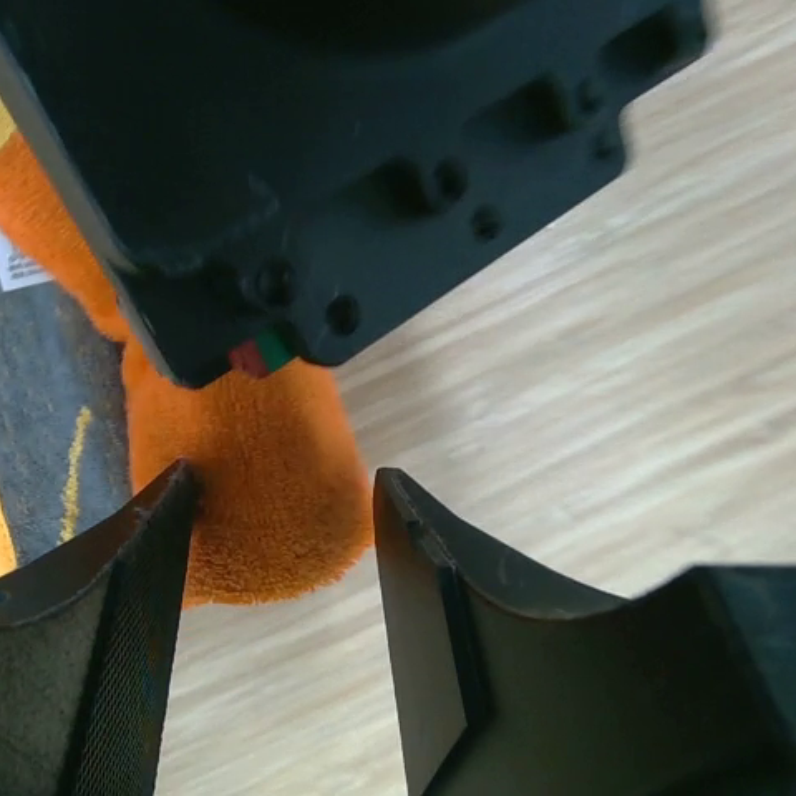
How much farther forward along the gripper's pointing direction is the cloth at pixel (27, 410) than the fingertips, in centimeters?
2.8 cm

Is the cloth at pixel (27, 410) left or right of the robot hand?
left

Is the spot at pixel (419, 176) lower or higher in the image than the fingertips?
higher

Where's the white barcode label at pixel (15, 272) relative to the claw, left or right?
left

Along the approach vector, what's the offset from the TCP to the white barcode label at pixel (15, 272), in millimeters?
54 mm

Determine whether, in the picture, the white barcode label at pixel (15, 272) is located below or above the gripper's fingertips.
above

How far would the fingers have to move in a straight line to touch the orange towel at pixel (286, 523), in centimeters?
1.0 cm

